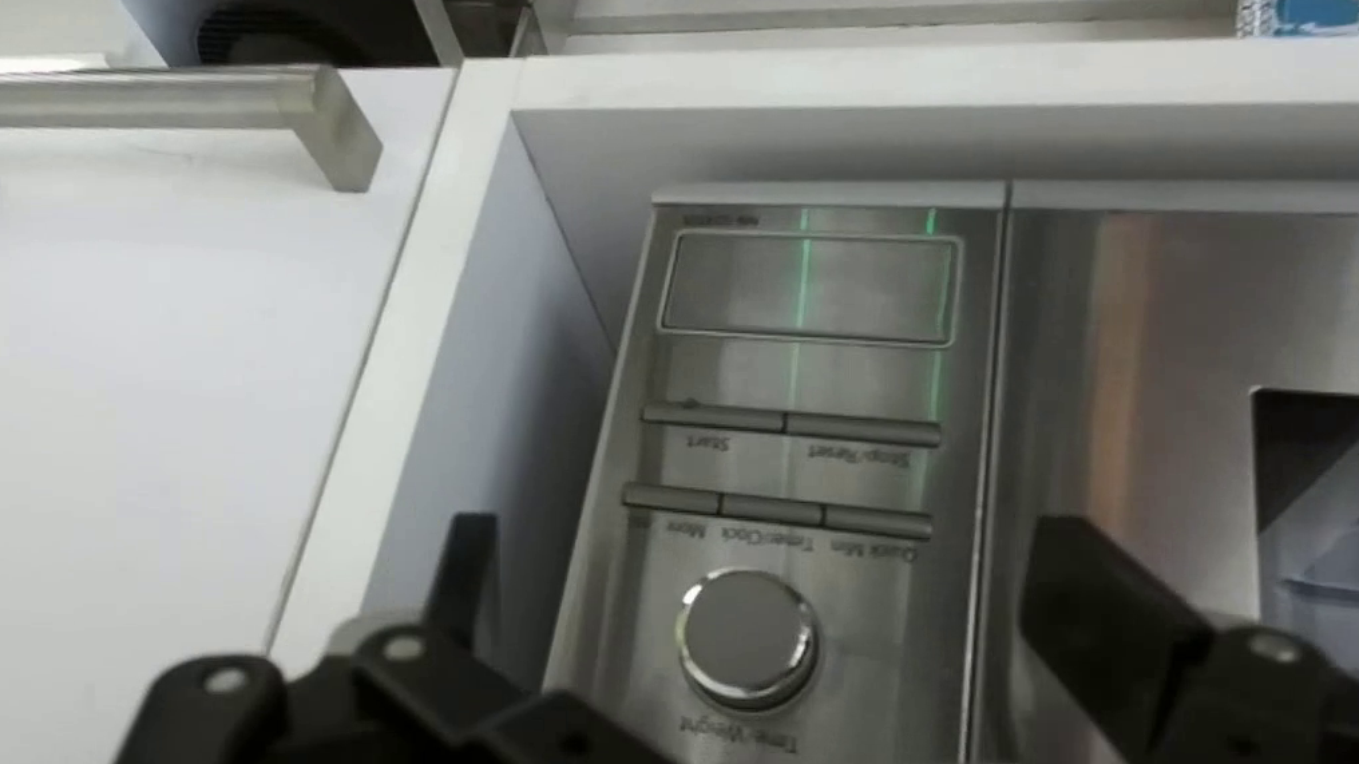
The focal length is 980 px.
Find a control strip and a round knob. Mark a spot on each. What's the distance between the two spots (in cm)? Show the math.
Control strip: pixel (765, 467), depth ≈ 23.0 cm
Round knob: pixel (747, 636), depth ≈ 20.0 cm
Offset in the image plane ≈ 3.5 cm
Depth offset = 23.0 - 20.0 = 3.0 cm
Straight-line distance = √(offset in the image plane² + depth offset²) = √(3.5² + 3.0²) = 4.6 cm
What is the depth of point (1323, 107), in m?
0.222
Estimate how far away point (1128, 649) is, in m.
0.131
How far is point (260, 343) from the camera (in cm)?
26.8
